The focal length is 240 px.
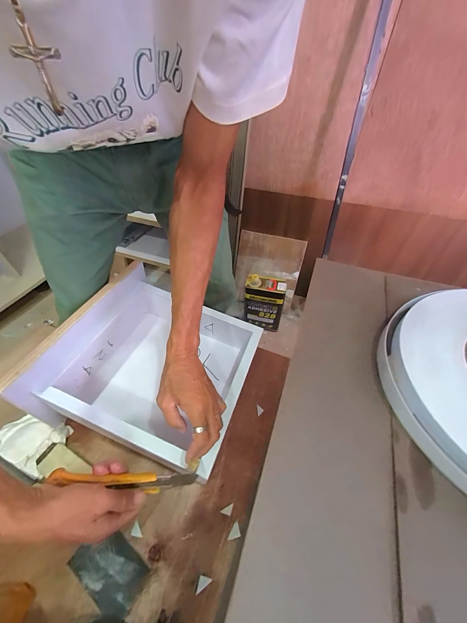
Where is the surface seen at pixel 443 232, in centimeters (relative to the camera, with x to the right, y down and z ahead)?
(82.8, -31.0, 93.6)

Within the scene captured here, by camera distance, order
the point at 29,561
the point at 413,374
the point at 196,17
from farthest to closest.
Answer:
the point at 29,561, the point at 413,374, the point at 196,17

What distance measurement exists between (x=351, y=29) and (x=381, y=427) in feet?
2.983

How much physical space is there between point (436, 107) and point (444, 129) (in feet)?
0.209

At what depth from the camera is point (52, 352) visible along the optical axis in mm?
438

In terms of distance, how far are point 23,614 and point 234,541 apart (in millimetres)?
307

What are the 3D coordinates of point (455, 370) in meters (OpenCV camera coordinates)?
(0.249, 0.066, 0.266)

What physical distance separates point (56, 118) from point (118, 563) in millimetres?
573

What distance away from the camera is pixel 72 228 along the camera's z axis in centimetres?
41.3

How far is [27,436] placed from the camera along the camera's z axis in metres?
0.483

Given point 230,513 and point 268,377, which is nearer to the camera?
point 230,513

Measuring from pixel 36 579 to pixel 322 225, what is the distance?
1.203 meters

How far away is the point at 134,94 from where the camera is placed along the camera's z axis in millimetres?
195

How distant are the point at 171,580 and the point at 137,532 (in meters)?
0.086

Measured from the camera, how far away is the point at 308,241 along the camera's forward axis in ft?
3.507

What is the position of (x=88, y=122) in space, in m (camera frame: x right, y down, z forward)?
(-0.119, -0.155, 0.195)

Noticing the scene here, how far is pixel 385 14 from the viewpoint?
0.532 m

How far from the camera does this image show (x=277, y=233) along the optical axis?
1096 mm

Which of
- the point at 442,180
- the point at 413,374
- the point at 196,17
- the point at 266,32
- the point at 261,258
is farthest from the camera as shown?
the point at 261,258

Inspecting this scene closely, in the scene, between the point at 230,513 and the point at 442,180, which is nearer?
the point at 230,513

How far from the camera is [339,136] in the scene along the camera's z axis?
0.768m

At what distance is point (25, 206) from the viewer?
1.381 feet

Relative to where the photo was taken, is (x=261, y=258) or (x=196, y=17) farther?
(x=261, y=258)
